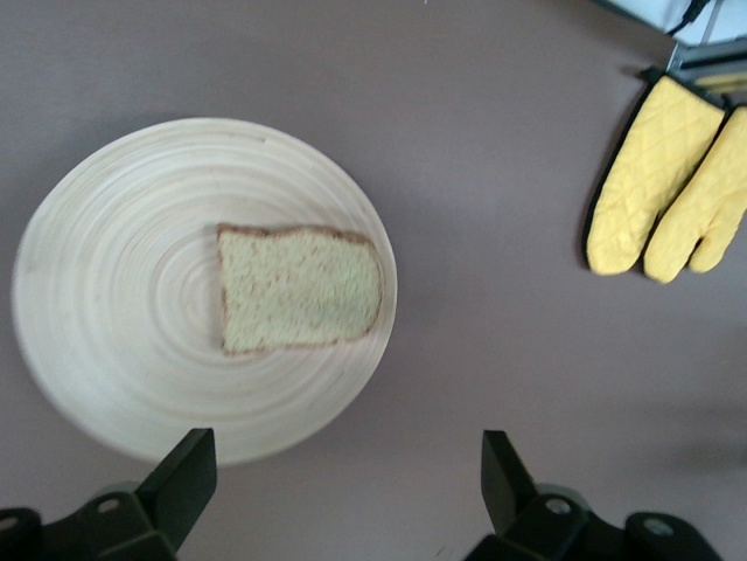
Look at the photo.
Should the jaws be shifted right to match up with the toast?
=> nope
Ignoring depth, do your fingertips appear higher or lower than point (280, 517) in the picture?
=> The fingertips are higher in the picture.
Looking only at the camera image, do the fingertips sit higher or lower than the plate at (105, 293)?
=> In the camera image, the fingertips appear lower than the plate at (105, 293).
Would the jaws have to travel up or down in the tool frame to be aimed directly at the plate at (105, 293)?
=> To aim directly at the plate at (105, 293), the end effector must shift, in its own frame, up.
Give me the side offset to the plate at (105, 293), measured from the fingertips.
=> Measured sideways from the fingers, the position of the plate is 21.2 centimetres to the left.
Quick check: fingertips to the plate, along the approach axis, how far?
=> For the fingertips to be even with the plate, the arm must advance 20.6 centimetres.
